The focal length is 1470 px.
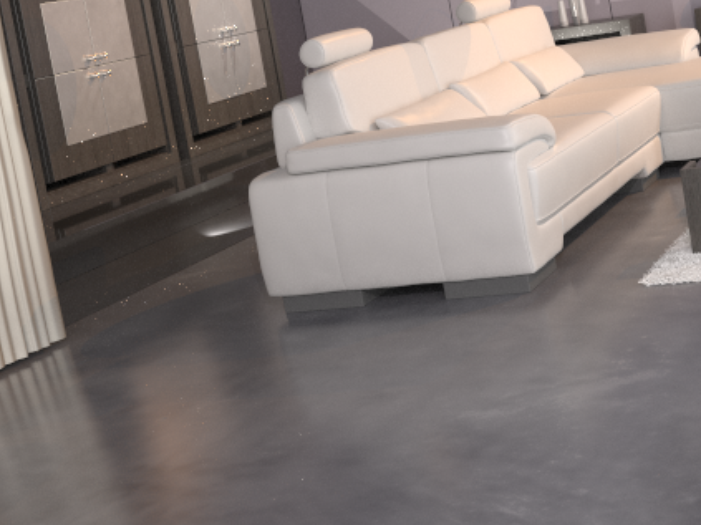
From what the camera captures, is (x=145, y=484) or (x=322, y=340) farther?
(x=322, y=340)

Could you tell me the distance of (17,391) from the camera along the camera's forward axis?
4563 millimetres

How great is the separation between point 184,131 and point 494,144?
312 centimetres

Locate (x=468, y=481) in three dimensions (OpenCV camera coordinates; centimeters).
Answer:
(24, 44, 305)

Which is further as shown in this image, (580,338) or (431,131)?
(431,131)

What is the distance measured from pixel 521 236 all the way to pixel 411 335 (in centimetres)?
47

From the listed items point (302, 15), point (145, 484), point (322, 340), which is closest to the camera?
point (145, 484)

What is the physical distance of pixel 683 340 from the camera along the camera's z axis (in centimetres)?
370

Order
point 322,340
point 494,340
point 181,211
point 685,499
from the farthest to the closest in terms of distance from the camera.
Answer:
point 181,211, point 322,340, point 494,340, point 685,499

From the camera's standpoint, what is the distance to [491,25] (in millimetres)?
6264

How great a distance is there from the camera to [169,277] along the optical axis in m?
5.93

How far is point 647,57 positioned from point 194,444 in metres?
3.64

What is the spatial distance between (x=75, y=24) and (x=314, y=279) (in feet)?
7.56

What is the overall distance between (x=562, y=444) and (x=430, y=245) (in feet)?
4.98

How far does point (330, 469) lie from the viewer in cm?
329

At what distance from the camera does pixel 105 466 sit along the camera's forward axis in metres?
3.66

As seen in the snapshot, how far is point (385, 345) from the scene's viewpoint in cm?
424

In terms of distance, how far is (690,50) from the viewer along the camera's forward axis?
6582mm

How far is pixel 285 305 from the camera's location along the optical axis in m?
4.89

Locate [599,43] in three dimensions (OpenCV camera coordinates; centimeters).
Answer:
(117, -103, 683)

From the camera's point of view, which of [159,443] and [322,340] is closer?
[159,443]

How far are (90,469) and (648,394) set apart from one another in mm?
1330

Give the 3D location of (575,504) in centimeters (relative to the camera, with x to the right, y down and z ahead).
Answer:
(42, 45, 281)
